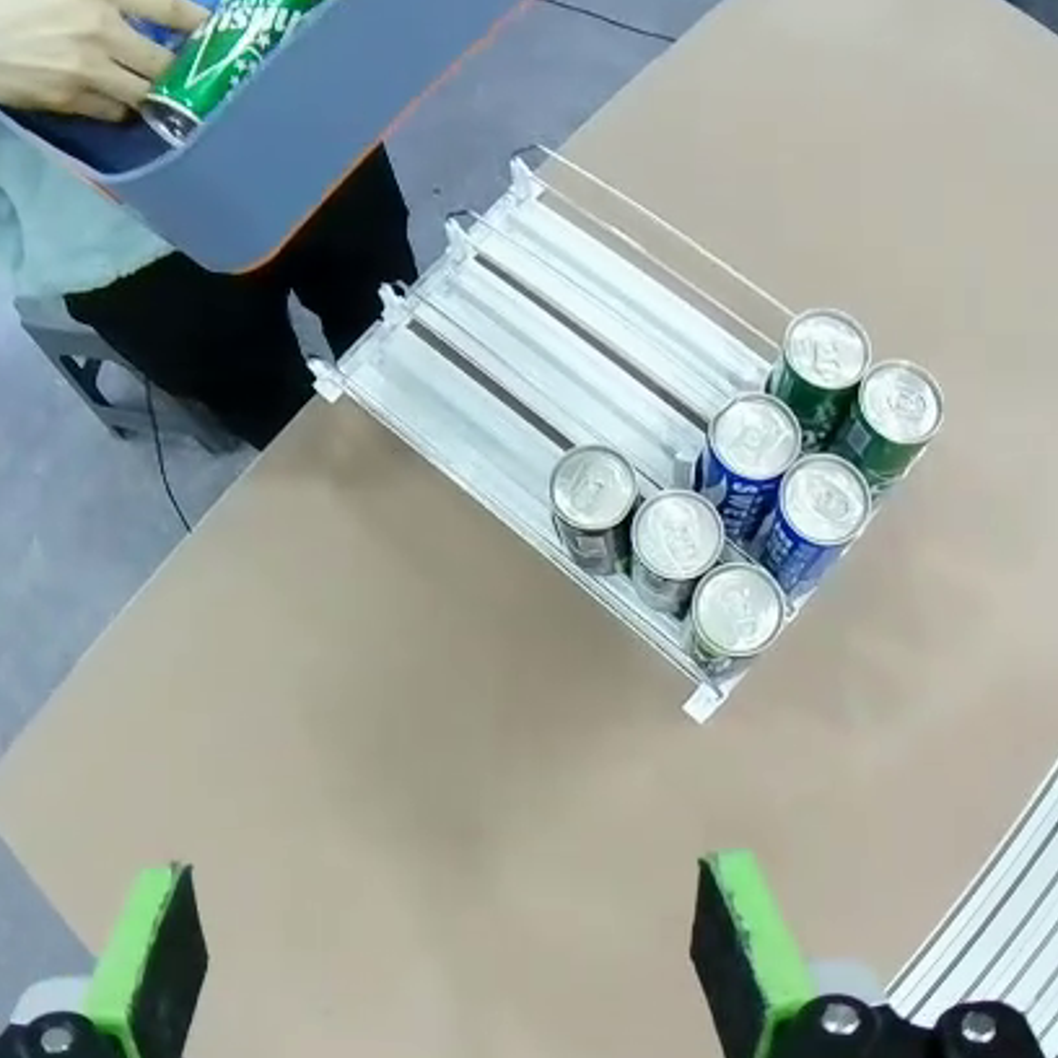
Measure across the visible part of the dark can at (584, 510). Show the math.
Real span ≈ 4.6 cm
Endpoints: (553, 510), (634, 510)
Apparent span = 634 − 553 = 81 px
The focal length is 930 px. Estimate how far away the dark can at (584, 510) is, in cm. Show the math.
Depth = focal length × real span ÷ apparent span = 930 × 4.6 ÷ 81 = 52.8 cm
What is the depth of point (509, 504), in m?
0.653
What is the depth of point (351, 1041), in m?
0.596
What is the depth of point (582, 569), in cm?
61.1
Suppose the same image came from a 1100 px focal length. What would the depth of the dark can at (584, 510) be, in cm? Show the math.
Depth = focal length × real span ÷ apparent span = 1100 × 4.6 ÷ 81 = 62.5 cm
